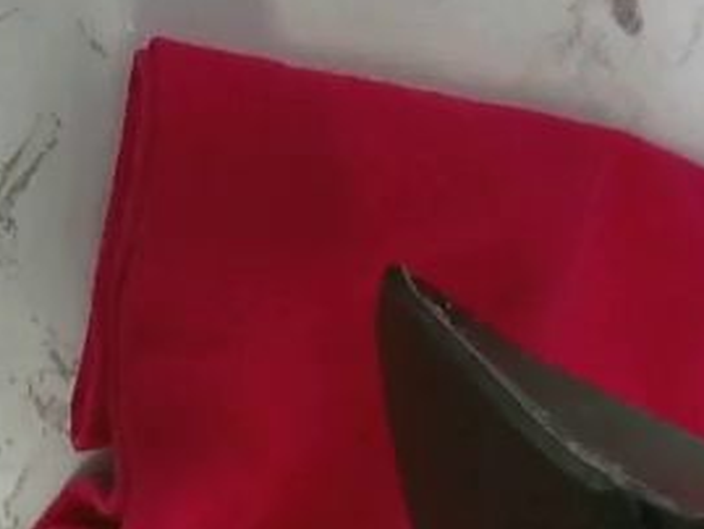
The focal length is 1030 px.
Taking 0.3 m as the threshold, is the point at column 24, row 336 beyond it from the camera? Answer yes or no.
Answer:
No.
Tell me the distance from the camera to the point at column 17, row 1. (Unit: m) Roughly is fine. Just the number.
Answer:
0.14
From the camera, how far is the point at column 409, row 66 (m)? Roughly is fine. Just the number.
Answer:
0.17
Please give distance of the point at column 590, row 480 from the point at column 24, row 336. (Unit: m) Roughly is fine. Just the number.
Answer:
0.11
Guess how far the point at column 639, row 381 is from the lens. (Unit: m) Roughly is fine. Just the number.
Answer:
0.19
